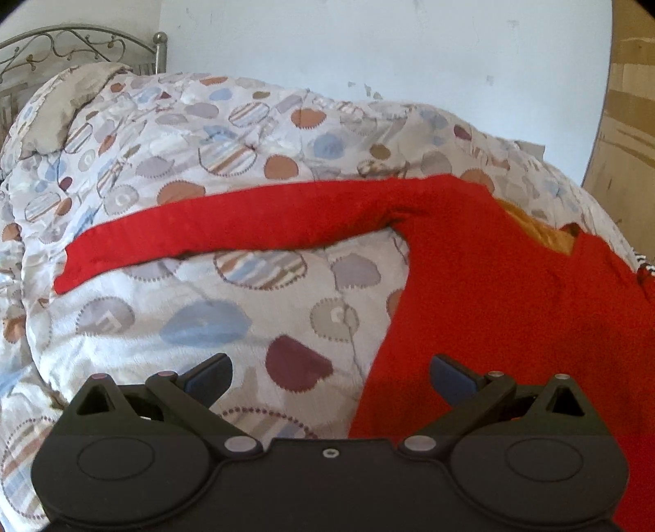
What's the depth of the surface at (183,95) in this frame?
Answer:
52.6 centimeters
How far do you reckon the surface at (149,196) is from the surface at (385,186)?
Answer:
30.2 centimeters
Roughly how far is the surface at (221,305) from the surface at (254,242) in the actual scene?
Answer:
8.4 centimeters
How far from the camera would you say the surface at (188,127) is?
Answer:
42.3 centimeters
what is distance of the surface at (385,186) to the camera
Answer:
36.1 centimeters
Relative to the camera, is the surface at (409,330) nearer than the surface at (254,242)?
Answer:
Yes
